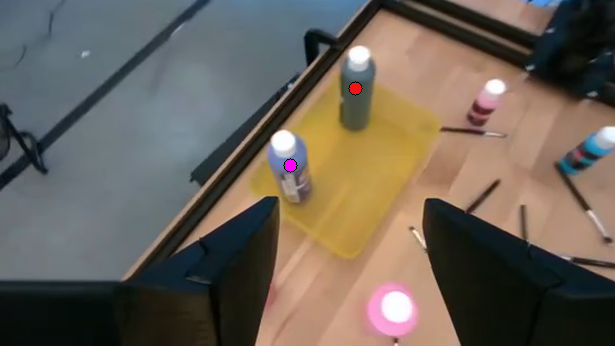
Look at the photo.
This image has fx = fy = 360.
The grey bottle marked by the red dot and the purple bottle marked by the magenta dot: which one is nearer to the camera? the purple bottle
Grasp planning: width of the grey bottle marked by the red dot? 4.7 cm
